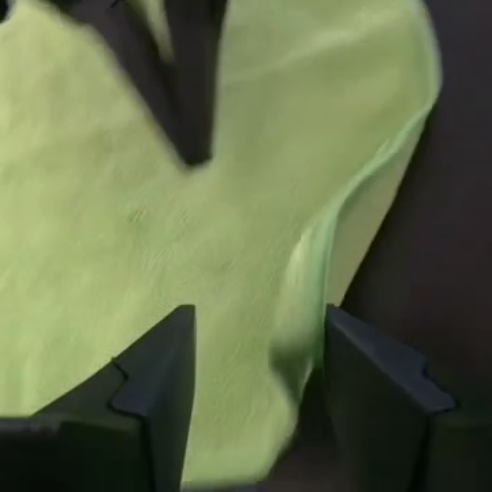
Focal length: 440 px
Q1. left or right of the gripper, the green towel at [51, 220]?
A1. left

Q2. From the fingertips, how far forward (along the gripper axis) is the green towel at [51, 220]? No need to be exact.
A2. 0.10 meters

